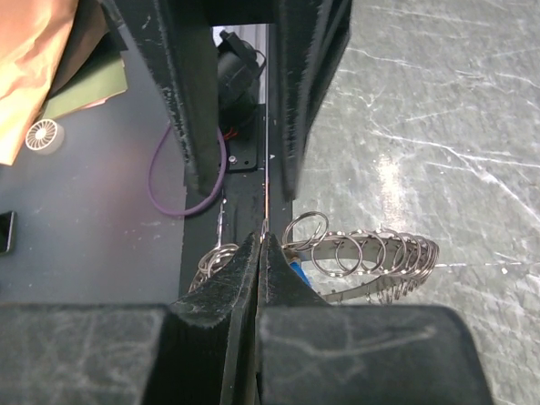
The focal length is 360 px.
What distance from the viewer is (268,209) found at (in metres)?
0.508

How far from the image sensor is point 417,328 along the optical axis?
0.106 ft

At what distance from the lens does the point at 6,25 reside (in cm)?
65.8

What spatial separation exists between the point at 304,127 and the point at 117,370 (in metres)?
0.100

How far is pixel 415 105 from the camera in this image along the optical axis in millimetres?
521

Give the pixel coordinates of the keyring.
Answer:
(377, 253)

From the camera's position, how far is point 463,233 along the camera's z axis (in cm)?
44.6

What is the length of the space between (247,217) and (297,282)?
417 millimetres

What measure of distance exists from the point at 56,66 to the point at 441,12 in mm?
690

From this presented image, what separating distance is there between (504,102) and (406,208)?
0.215 metres

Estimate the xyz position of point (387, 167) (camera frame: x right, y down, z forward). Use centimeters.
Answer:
(16.4, -5.0, 49.6)

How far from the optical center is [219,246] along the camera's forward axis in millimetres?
497

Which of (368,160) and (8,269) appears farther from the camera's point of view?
(8,269)

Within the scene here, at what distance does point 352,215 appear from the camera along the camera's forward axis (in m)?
0.482

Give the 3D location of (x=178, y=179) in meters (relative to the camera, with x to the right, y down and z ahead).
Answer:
(-0.139, -0.035, 0.547)

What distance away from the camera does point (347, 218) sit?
18.96 inches

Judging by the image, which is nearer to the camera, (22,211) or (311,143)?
(311,143)
